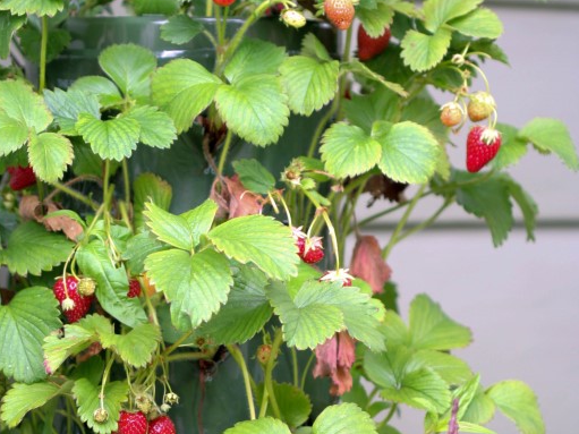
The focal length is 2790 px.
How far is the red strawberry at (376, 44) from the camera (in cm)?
206.9
